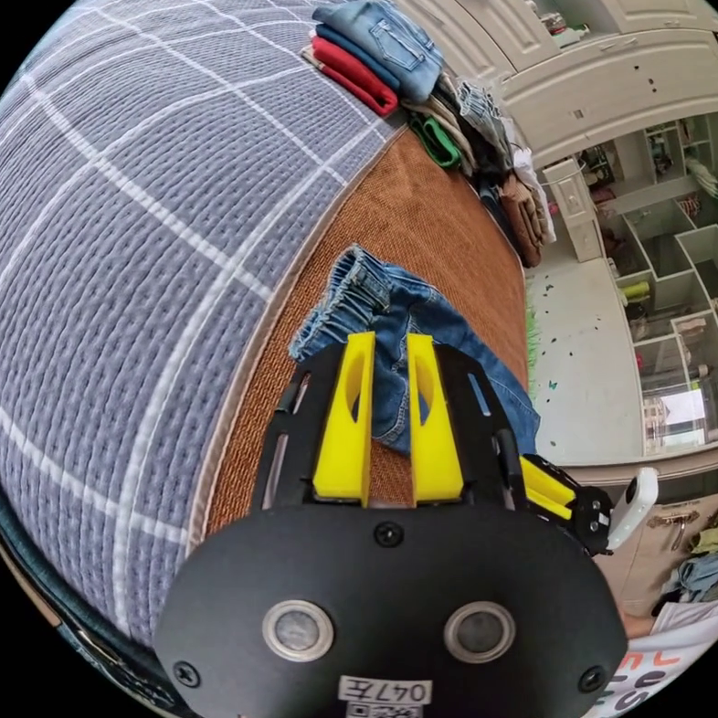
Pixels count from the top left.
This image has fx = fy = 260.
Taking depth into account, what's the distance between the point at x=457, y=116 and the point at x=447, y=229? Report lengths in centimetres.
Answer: 42.2 centimetres
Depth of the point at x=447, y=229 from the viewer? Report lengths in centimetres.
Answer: 56.0 centimetres
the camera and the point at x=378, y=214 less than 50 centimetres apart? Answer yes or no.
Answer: yes
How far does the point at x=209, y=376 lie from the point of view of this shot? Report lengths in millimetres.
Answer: 214 millimetres
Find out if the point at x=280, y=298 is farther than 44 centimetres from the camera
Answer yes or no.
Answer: no
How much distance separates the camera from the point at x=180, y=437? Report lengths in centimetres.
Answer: 18.8 centimetres
